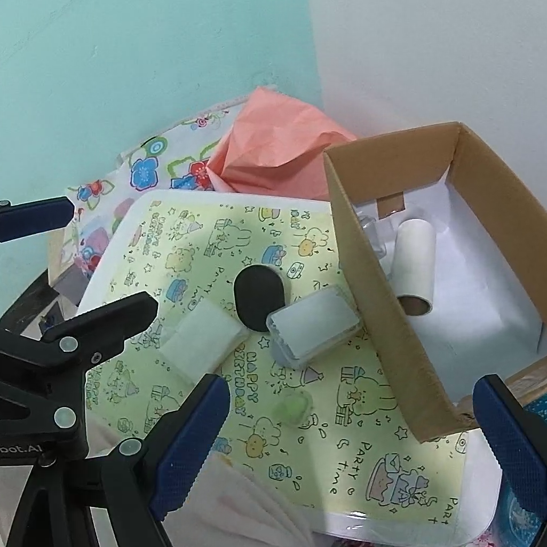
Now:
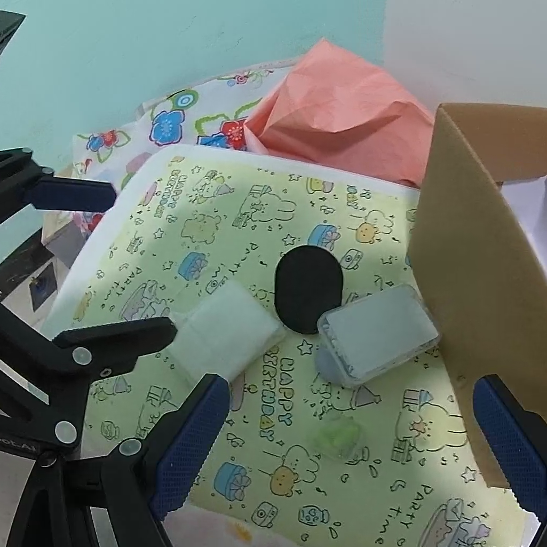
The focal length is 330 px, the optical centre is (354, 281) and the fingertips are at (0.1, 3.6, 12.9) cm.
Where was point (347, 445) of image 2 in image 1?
[300, 414]
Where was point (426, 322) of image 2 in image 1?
[349, 312]
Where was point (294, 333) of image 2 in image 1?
[255, 332]
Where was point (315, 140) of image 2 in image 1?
[265, 173]
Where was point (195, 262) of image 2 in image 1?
[178, 287]
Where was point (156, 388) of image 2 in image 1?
[158, 387]
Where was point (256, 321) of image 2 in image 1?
[225, 326]
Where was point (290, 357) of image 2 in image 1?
[253, 351]
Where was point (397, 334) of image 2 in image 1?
[327, 324]
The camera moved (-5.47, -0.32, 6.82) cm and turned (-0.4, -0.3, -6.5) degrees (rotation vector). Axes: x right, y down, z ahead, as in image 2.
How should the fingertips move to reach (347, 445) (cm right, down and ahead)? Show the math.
In image 1: (300, 414)
Lens distortion: too large to triangulate
Depth ≈ 20.5 cm
Right of the camera ≈ -0.4 cm
Down from the camera ≈ 11.2 cm
Offset = (right, down, depth) − fingertips = (-0.4, 11.2, 20.5) − (0.1, 3.6, 12.9) = (-0.5, 7.6, 7.6) cm
Is that point where the fingertips would close? no
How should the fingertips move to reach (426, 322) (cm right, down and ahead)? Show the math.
In image 1: (349, 312)
Lens distortion: small
Without the rotation = (349, 312) rotated by (0.4, 0.3, 6.5) degrees = (347, 309)
Disparity in x = 347 − 426 = -79 px
Pixels from centre = 347 − 354 = -7 px
Depth = (focal length × move right − pixels from centre × move ahead) / disparity = (330 × (-5.47) − (-7) × 6.82) / (-79) = (-1805.1 − (-47.74)) / (-79) = -1757.36 / (-79) = 22.2 cm
Right of the camera = (x − centre x) × depth / focal length = (426 − 354) × 22.2 / 330 = 4.8 cm
Down from the camera = (y − centre y) × depth / focal length = (322 − 281) × 22.2 / 330 = 2.8 cm
Offset = (right, down, depth) − fingertips = (4.8, 2.8, 22.2) − (0.1, 3.6, 12.9) = (4.7, -0.8, 9.3) cm
Is that point where the fingertips would close? no
